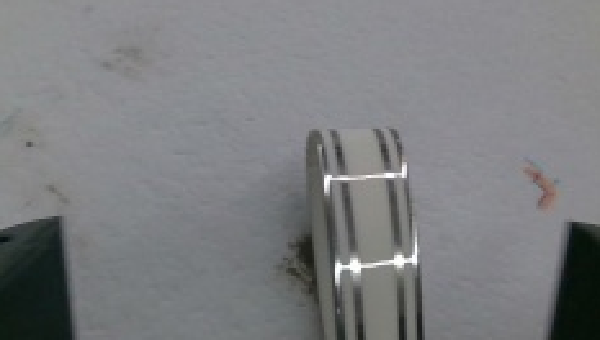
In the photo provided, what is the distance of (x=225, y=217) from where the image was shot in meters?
0.127

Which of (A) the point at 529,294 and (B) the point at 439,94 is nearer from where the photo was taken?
(A) the point at 529,294

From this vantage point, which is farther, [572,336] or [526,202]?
[526,202]

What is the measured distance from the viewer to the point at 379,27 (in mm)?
160

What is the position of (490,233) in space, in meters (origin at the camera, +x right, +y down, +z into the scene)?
(0.044, 0.015, 0.133)

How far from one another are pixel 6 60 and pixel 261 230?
0.261 ft

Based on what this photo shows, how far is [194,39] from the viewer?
0.493 ft

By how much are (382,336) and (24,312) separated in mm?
61

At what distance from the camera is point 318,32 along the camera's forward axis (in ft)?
0.513

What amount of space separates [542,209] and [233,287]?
7.6 cm

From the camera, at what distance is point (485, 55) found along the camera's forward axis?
159 millimetres

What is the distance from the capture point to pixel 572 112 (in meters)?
0.154

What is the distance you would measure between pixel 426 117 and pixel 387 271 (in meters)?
0.056

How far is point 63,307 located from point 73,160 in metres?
0.050

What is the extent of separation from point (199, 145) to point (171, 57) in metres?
0.028

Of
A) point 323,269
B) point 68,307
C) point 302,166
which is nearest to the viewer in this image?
point 68,307

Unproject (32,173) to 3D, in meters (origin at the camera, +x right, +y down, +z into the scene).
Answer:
(-0.062, 0.001, 0.126)

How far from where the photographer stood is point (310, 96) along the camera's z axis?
5.74 inches

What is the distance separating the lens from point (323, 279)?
0.113 meters

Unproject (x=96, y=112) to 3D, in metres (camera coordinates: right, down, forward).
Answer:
(-0.050, -0.014, 0.136)

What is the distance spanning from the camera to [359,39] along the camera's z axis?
0.157 metres

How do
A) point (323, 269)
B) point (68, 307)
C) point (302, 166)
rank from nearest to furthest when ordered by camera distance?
point (68, 307)
point (323, 269)
point (302, 166)

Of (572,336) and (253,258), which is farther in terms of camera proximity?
(253,258)
